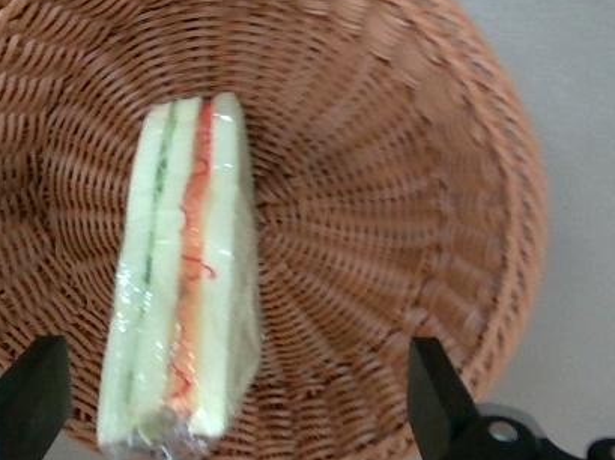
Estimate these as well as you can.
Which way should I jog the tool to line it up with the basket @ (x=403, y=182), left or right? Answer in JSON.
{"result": "right"}

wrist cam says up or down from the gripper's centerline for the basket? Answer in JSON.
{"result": "up"}

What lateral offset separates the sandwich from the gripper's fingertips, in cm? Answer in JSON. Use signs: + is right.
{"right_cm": -3.1}

